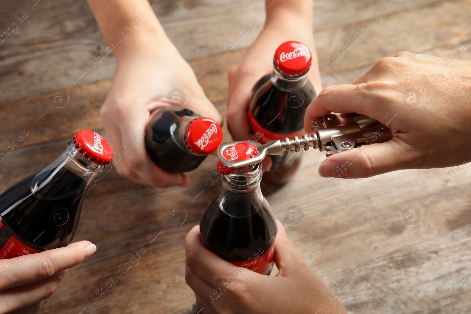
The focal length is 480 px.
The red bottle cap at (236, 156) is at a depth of 13.2 inches.
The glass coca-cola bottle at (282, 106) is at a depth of 16.8 inches.
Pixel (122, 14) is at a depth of 19.5 inches.
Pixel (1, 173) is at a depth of 20.0 inches.
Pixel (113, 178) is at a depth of 20.4 inches.
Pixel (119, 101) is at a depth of 17.8 inches.
